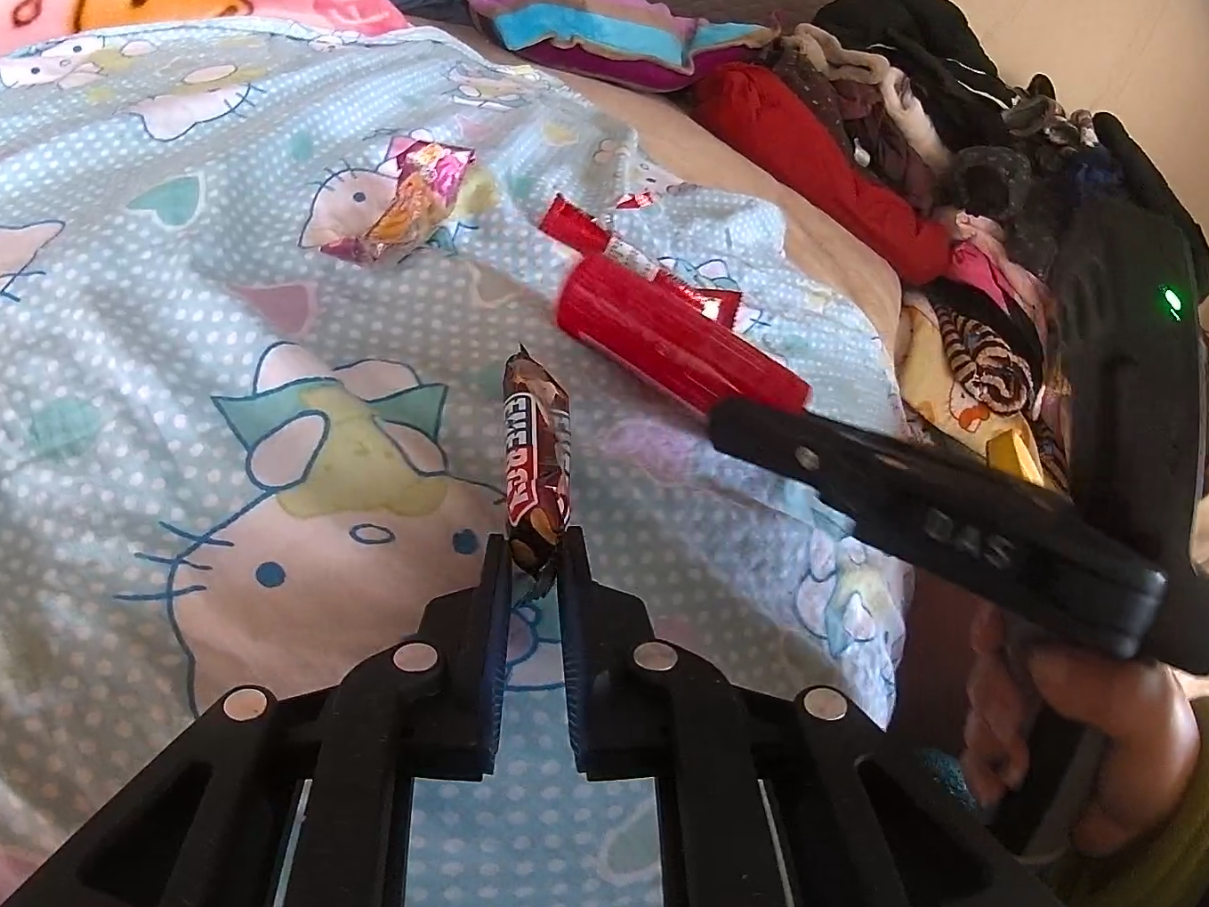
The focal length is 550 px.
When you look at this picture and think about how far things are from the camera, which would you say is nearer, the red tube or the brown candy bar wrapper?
the brown candy bar wrapper
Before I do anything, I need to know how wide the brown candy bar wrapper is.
0.6 inches
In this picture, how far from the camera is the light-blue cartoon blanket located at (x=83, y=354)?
4.6 inches
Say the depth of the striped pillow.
22.2 inches
